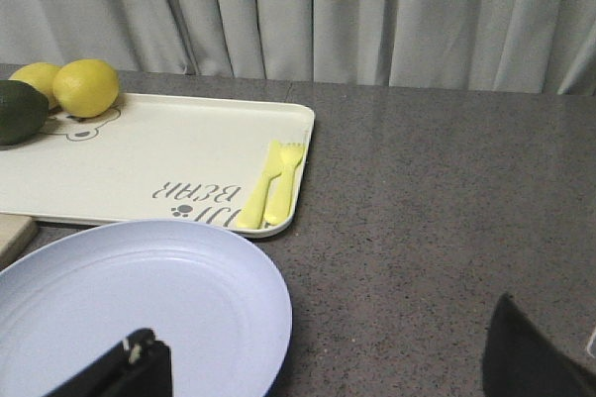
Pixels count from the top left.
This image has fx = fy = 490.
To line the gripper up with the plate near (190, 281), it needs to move 10 centimetres left.
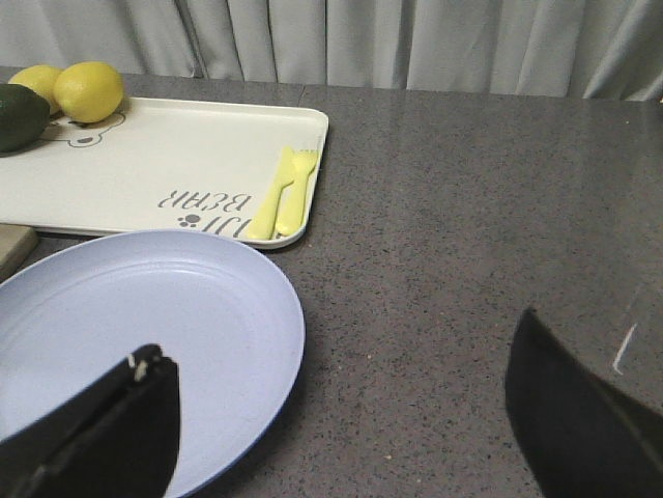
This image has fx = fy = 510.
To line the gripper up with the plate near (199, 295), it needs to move 10 centimetres left.
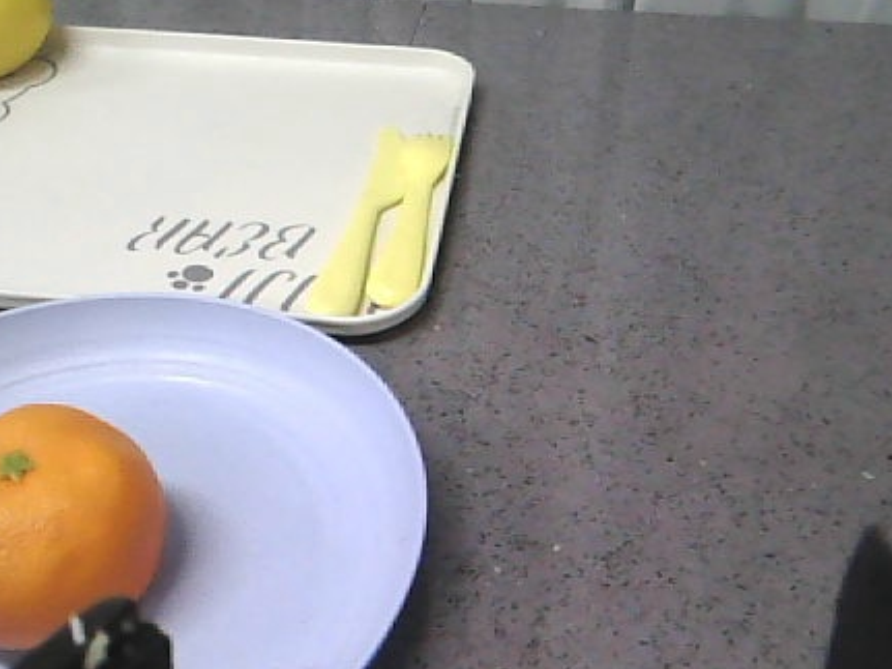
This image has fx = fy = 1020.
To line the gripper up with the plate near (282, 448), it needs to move 7 centimetres left.
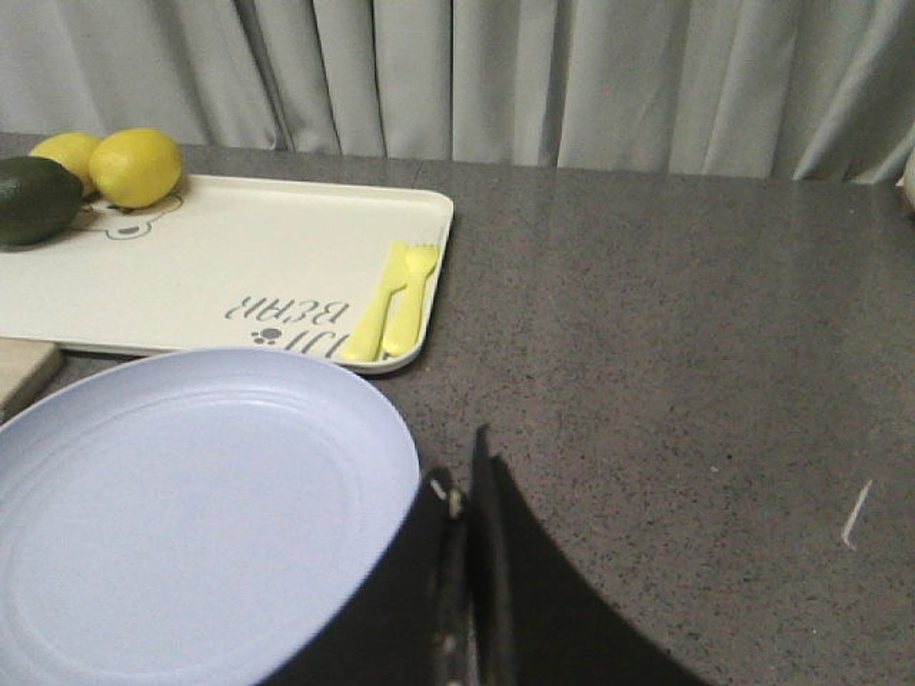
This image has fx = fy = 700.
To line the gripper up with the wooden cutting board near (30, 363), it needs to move 26 centimetres left.
